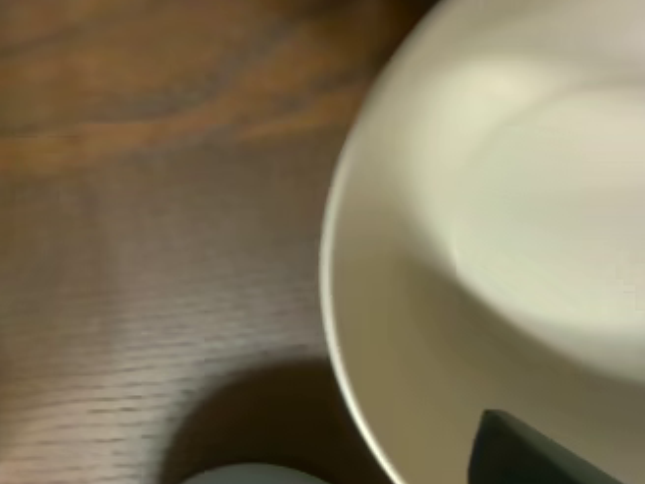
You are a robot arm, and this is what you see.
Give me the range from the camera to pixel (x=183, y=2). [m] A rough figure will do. 0.21 meters
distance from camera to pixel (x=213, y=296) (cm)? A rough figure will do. 22 centimeters
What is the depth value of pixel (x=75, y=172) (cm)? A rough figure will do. 22 centimeters
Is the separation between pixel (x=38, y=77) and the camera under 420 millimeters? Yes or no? Yes
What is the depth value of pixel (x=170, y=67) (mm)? 213 millimeters
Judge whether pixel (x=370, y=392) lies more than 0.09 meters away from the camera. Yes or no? Yes
